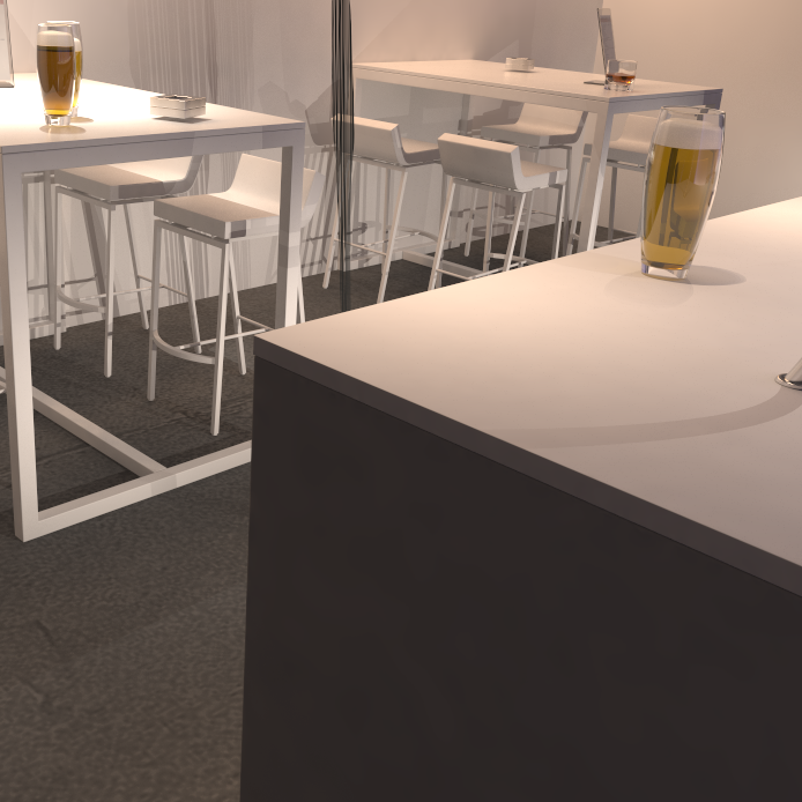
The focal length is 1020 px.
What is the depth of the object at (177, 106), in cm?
302.0
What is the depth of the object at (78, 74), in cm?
291.2
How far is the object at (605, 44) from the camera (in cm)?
473.9
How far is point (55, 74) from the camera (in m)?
2.700
